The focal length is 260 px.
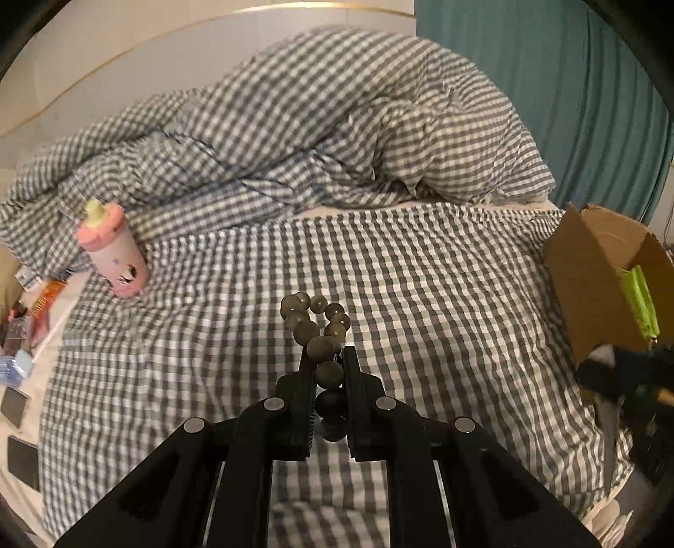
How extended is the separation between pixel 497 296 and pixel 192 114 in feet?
1.66

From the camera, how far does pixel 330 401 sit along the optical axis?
0.315ft

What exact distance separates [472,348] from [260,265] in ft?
0.97

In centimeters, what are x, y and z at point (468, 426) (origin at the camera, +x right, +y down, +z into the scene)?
(4.3, 4.3, 6.4)

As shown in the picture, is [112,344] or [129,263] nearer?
[112,344]

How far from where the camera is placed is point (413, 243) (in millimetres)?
379

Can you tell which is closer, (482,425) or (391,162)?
(482,425)

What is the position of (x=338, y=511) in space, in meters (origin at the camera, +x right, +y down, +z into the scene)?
(0.009, 0.180, 0.152)

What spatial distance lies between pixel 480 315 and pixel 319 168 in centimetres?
33.3

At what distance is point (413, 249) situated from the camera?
37.1 centimetres

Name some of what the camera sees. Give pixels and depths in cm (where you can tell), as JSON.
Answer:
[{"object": "crumpled checked duvet", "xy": [337, 126], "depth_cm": 35.6}, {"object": "teal curtain", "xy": [568, 84]}, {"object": "lid", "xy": [102, 225]}]

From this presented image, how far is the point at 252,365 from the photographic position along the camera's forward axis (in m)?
0.26

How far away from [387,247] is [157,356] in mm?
339

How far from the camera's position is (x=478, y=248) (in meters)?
0.36

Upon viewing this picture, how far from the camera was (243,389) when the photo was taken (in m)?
0.24

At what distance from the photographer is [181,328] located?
0.900ft

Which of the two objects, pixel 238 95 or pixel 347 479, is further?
pixel 238 95

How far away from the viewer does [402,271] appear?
340mm
